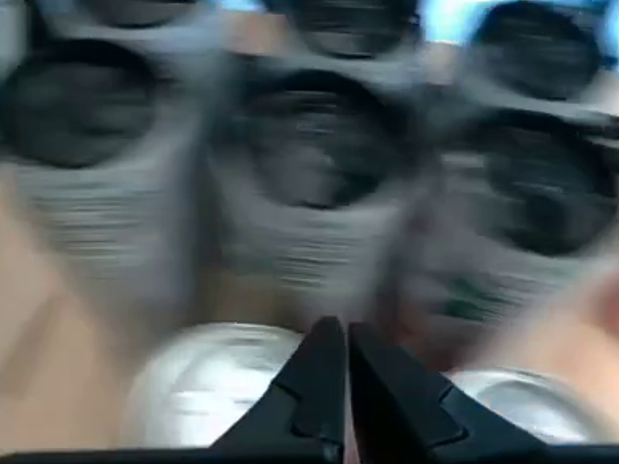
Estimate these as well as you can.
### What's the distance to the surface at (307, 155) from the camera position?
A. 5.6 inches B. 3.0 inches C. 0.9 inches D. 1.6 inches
A

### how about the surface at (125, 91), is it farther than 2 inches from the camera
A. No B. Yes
B

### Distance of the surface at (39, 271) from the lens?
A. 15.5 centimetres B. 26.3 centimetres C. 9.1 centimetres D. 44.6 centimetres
D

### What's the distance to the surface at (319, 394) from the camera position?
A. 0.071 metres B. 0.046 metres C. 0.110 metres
A

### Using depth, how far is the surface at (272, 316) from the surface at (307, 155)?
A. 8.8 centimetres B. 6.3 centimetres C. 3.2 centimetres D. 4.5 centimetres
B

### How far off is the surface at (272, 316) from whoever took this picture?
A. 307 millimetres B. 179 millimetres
B

